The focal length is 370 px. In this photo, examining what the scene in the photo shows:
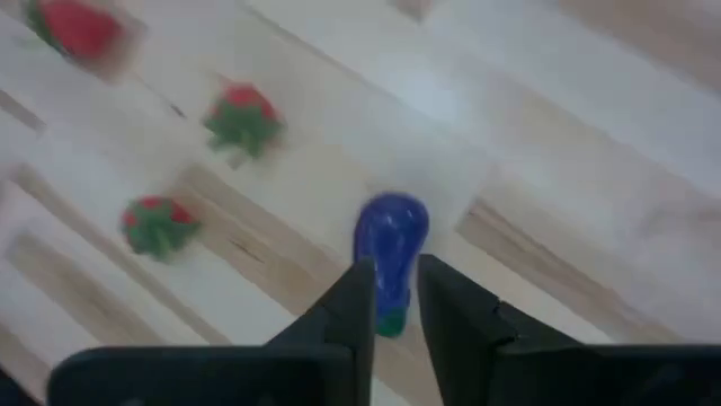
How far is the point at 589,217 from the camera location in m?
0.190

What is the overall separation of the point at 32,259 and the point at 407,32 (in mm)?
274

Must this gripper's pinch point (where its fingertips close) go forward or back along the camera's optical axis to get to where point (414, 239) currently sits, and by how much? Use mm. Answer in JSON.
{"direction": "forward", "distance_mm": 69}

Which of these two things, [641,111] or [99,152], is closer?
[641,111]

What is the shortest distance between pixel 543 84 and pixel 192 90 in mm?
205

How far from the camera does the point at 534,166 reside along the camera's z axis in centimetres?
19.5

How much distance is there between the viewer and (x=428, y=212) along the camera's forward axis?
201 mm

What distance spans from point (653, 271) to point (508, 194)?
3.19 inches

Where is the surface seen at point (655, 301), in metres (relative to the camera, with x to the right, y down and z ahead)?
(0.149, 0.049, 0.184)

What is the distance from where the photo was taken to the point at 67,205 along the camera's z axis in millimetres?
232

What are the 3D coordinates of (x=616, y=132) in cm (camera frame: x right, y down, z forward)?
(13.4, -3.8, 19.1)

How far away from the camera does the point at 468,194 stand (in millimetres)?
199

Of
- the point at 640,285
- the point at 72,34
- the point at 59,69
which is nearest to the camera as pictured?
the point at 640,285

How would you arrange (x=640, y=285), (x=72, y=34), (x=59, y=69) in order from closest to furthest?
(x=640, y=285), (x=72, y=34), (x=59, y=69)

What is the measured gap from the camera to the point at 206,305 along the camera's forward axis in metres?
0.215

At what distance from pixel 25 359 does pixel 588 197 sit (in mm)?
348

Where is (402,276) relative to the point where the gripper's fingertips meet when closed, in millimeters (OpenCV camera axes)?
(9, 16, 69)

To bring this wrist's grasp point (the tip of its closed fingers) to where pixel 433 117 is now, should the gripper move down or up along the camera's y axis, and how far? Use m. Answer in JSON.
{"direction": "up", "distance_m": 0.067}

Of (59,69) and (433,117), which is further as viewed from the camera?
(59,69)

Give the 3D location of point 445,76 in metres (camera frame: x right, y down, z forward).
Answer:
(0.047, -0.072, 0.204)

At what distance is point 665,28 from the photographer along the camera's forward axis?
19.0 cm

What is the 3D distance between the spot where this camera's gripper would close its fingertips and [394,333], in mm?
90

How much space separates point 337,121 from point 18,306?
235 mm

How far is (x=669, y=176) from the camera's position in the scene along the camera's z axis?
7.33 inches

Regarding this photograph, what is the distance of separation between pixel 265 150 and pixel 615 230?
19.6 cm

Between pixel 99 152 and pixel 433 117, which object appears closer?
pixel 433 117

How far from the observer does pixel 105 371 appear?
0.116 ft
